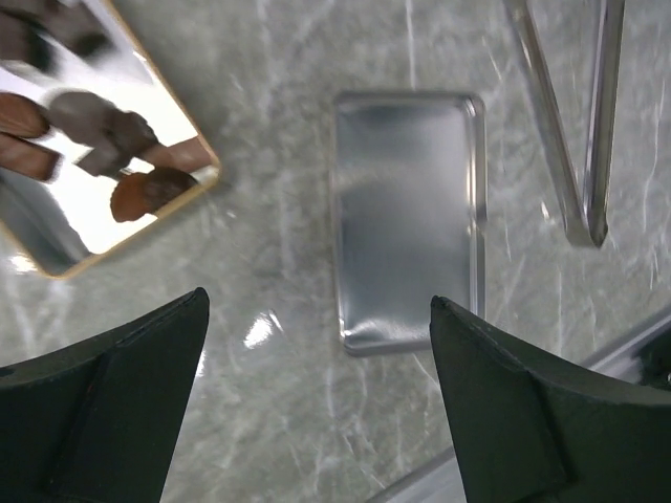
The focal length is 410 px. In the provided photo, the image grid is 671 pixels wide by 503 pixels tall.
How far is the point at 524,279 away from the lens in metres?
0.344

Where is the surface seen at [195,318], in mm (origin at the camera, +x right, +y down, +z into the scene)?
(-46, 21, 137)

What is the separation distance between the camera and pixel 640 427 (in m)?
0.048

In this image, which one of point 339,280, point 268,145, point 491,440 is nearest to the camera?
point 491,440

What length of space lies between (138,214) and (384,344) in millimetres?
199

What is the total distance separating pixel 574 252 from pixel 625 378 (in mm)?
139

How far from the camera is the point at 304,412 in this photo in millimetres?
315

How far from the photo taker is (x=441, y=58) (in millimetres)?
307

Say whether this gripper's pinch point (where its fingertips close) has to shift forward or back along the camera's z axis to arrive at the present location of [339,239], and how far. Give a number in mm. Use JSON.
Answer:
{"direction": "forward", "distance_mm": 156}

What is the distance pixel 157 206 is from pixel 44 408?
0.640ft

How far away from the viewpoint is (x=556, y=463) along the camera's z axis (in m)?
0.066

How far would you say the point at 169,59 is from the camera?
0.876 ft

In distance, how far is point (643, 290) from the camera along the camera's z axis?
374mm

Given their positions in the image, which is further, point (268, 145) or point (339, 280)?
point (339, 280)

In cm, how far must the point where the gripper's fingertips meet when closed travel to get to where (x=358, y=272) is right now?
16.4

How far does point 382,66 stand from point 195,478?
334 millimetres

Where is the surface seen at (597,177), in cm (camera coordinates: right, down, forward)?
(22.6, -6.6, 34.8)

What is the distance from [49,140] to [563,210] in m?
0.383

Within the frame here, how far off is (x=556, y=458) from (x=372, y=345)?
0.846 ft

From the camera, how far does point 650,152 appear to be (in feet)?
1.176

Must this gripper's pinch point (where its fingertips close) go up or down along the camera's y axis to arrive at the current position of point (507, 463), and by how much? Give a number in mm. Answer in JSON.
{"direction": "down", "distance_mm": 25}

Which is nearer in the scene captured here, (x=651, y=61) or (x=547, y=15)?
(x=547, y=15)

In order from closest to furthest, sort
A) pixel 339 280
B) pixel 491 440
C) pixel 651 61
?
pixel 491 440, pixel 339 280, pixel 651 61

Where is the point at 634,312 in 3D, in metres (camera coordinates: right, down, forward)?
(0.278, 0.054, 0.375)

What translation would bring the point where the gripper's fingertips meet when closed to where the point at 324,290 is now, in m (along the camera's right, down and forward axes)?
(-0.001, 0.010, 0.158)

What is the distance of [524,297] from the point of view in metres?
0.346
